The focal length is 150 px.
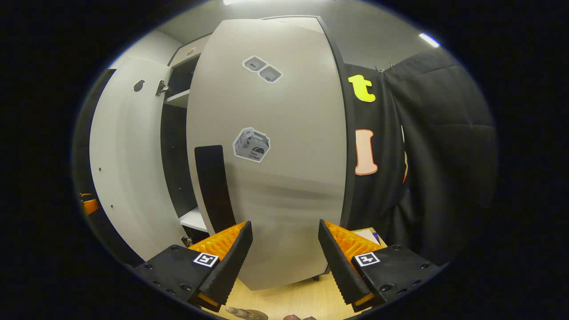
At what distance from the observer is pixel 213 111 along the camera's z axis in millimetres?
183

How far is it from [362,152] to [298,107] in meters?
0.739

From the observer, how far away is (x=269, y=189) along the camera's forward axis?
0.210 m

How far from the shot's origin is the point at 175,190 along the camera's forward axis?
0.444 metres

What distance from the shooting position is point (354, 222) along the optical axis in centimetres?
82.5

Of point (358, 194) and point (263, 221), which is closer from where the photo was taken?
point (263, 221)

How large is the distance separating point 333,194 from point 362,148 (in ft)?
2.278

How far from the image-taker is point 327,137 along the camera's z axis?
0.204 m

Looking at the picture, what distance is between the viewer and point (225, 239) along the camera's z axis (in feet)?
0.320

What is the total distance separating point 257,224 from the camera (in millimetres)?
220

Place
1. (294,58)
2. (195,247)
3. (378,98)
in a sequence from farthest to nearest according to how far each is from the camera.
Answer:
(378,98), (294,58), (195,247)

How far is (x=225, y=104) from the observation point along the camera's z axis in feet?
0.600

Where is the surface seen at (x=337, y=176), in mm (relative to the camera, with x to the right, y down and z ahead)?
(82, 23, 216)

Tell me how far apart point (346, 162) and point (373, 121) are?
79.9cm

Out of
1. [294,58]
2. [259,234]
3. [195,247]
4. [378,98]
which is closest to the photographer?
[195,247]

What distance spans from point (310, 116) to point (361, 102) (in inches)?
32.39

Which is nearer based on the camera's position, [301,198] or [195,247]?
[195,247]

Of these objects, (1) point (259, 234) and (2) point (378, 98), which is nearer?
(1) point (259, 234)

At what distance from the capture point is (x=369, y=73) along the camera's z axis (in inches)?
29.01

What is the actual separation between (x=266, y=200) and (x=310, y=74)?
9.38 inches

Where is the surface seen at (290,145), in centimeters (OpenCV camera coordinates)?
(0.7, -3.0, 20.2)

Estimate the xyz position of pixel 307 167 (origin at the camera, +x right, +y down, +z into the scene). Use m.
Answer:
(0.032, 0.007, 0.210)

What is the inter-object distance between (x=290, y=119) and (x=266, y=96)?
5.4 centimetres
